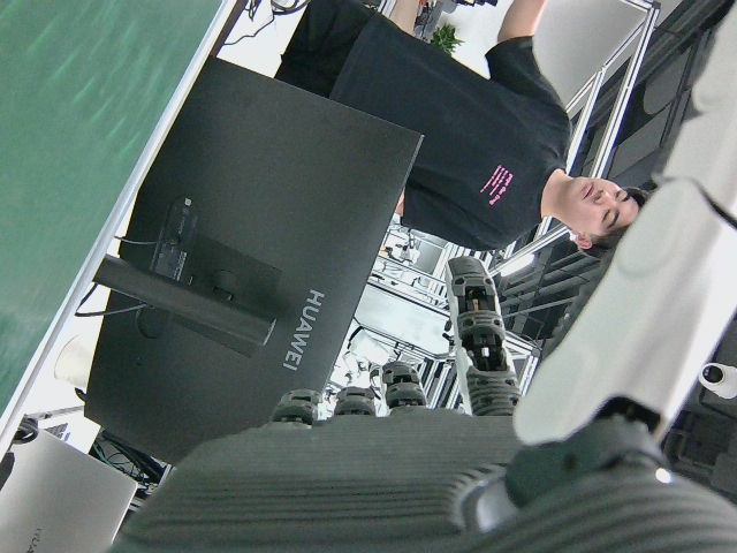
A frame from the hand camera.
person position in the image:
[461, 126]
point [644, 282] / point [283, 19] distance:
51 inches.
